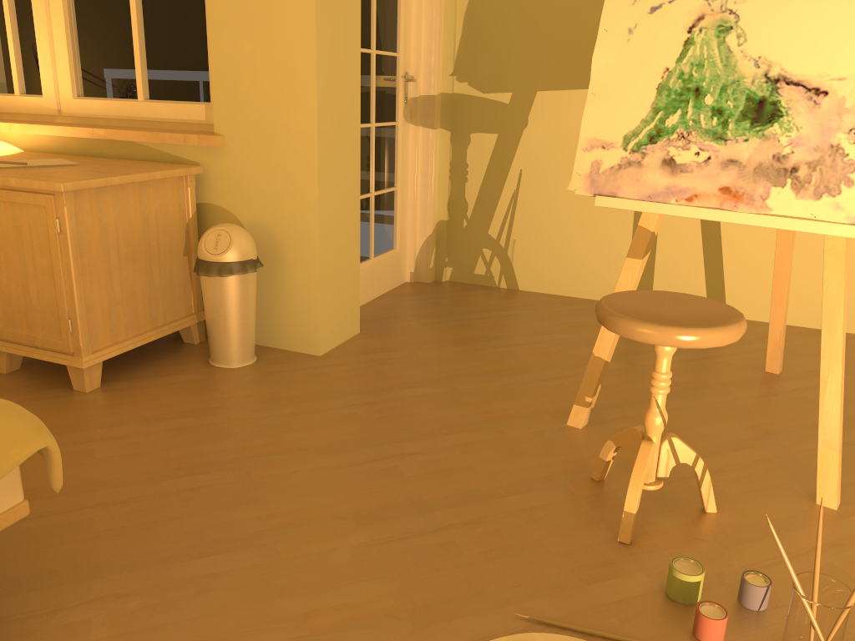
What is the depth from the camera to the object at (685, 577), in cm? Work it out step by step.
Edges: (685, 556), (685, 603)
Physical span across the line of sight ≈ 10.2 cm
Span in pixels = 603 - 556 = 47 px
Focal length ≈ 740 px
Distance from the camera = focal length * physical span / span in pixels = 740 * 10.2 / 47 = 160.6 cm
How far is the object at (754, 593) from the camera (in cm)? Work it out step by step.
Edges: (754, 570), (754, 610)
Physical span across the line of sight ≈ 8.6 cm
Span in pixels = 610 - 570 = 40 px
Distance from the camera = focal length * physical span / span in pixels = 740 * 8.6 / 40 = 159.1 cm
